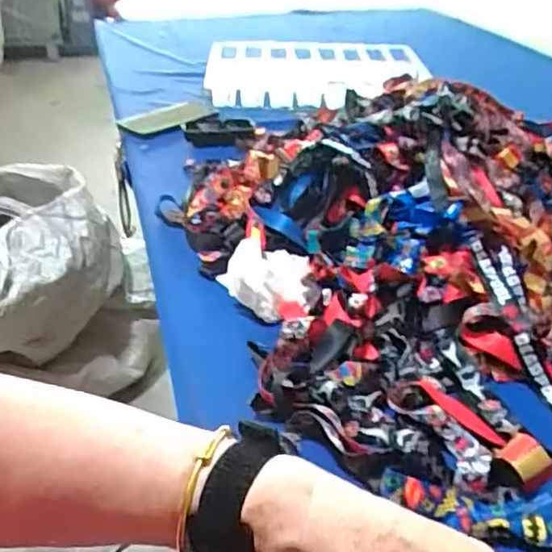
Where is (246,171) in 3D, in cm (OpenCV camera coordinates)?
(-3.7, -13.0, 79.9)

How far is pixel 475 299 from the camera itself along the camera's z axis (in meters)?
0.585

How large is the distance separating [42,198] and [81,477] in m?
1.312

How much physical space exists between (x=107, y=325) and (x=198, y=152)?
27.98 inches

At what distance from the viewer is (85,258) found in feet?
4.373

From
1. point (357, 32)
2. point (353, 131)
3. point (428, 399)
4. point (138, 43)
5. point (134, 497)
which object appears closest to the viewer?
point (134, 497)

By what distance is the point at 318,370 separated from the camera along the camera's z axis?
514 millimetres

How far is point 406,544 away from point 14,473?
0.613ft

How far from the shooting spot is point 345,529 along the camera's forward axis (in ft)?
0.904

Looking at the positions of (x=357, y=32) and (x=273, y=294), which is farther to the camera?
(x=357, y=32)

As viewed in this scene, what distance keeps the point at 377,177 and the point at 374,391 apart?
302mm

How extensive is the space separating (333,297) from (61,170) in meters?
1.065

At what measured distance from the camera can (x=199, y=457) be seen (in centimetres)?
30.2

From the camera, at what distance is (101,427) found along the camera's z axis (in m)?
0.319

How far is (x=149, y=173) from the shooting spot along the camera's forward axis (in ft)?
3.170

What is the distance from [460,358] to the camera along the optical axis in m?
0.546

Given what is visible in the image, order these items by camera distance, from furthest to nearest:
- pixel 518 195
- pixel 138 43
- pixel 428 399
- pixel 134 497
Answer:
pixel 138 43, pixel 518 195, pixel 428 399, pixel 134 497

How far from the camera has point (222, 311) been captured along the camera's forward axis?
65.0 cm

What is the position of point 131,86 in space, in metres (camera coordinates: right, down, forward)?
(-0.296, -0.386, 1.306)

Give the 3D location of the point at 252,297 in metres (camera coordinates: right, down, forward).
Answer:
(-0.022, 0.020, 0.603)

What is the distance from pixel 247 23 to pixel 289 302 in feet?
5.100

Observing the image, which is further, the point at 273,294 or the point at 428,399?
the point at 273,294

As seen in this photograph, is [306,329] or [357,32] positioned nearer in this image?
[306,329]
